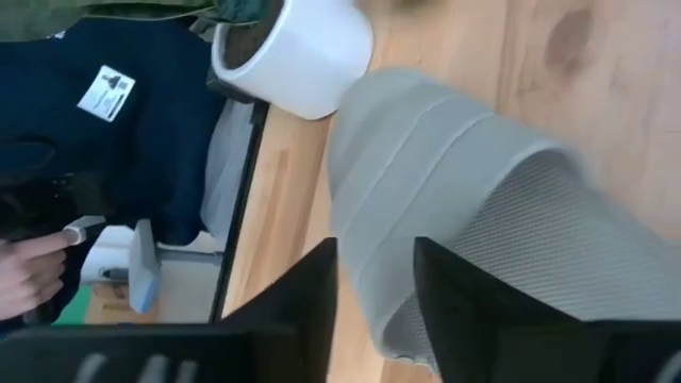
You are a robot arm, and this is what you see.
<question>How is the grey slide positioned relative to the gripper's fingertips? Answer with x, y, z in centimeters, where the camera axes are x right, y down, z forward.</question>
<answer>(2.3, -2.4, 0.6)</answer>
